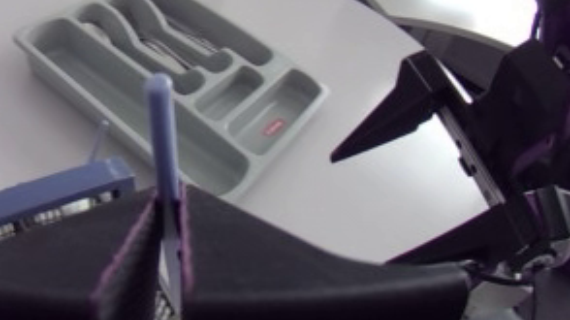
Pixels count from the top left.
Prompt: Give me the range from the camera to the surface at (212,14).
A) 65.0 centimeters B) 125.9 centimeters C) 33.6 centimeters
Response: A

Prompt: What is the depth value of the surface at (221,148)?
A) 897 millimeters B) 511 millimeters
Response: B

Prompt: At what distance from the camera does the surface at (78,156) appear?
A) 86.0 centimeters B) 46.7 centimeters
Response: B

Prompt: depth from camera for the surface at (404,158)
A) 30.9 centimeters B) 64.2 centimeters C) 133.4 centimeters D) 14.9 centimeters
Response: B

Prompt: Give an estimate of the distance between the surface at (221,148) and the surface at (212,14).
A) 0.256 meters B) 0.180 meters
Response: A

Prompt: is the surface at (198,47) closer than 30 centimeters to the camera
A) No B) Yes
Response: A

